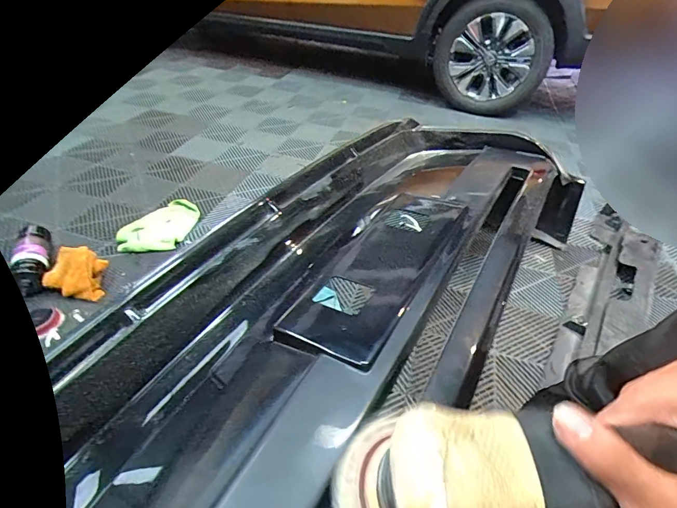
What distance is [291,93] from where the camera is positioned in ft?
7.181

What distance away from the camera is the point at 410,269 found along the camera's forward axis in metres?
0.500

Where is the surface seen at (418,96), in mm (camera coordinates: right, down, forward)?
(469, -920, 2281)

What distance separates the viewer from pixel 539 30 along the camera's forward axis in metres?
1.916

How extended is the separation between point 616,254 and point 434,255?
1.082 metres

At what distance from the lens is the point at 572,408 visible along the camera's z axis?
0.705 feet

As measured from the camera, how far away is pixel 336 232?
0.654m

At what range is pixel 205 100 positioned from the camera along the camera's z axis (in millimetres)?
2182

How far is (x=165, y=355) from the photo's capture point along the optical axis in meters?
0.433

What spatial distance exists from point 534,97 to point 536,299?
180.8 cm

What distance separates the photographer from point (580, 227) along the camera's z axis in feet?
4.655

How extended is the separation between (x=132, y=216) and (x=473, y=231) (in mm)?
1190

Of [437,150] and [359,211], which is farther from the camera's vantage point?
[437,150]

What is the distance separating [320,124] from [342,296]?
1.595 metres

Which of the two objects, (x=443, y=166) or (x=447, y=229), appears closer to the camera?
(x=447, y=229)

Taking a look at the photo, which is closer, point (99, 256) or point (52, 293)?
point (52, 293)

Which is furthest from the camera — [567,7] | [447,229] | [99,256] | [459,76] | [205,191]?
[459,76]

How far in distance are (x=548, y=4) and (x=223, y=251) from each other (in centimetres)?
204.0

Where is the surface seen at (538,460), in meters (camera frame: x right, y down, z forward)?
(0.108, 0.111, 0.209)

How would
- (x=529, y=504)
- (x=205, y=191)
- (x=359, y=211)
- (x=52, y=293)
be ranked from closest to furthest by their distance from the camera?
(x=529, y=504) < (x=359, y=211) < (x=52, y=293) < (x=205, y=191)

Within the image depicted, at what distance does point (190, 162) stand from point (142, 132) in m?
0.381

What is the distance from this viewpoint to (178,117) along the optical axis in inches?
77.24

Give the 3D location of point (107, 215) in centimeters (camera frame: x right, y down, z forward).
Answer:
(-78.5, -13.2, 132.8)
